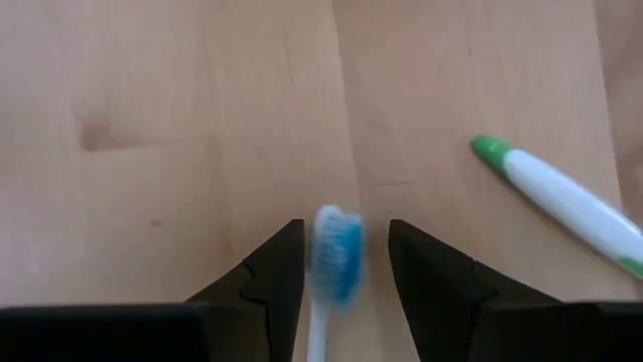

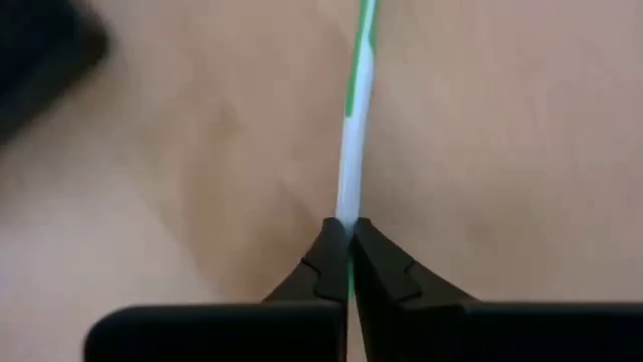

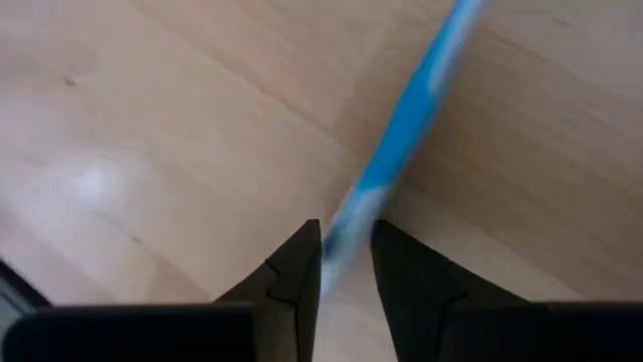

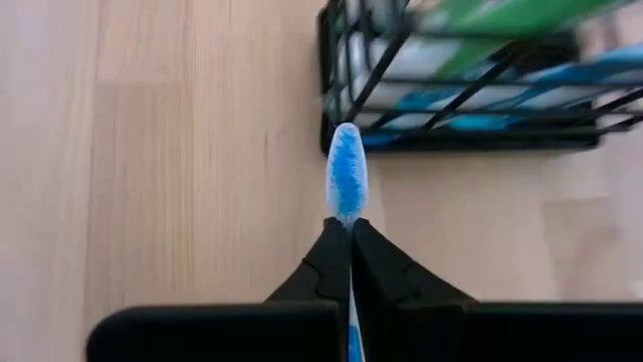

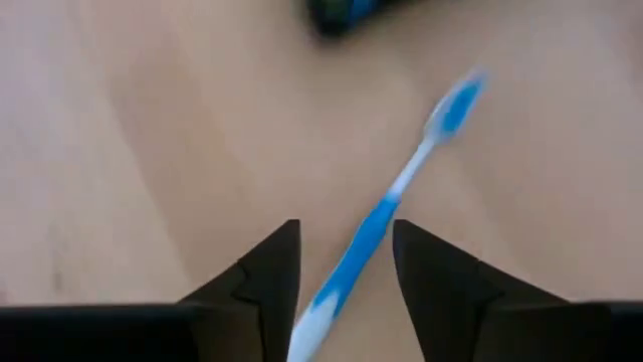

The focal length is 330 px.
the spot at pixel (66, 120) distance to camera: 17.6 centimeters.
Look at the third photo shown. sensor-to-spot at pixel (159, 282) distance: 16.0 centimeters.
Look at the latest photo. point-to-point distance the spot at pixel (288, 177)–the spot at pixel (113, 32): 12.8 centimeters.
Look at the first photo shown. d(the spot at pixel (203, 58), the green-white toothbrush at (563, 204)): 13.5 centimeters.
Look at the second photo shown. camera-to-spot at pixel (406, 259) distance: 7.6 centimeters.
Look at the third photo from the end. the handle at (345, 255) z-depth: 11.6 centimeters.
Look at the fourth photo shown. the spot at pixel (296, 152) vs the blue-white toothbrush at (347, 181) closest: The blue-white toothbrush at (347, 181).
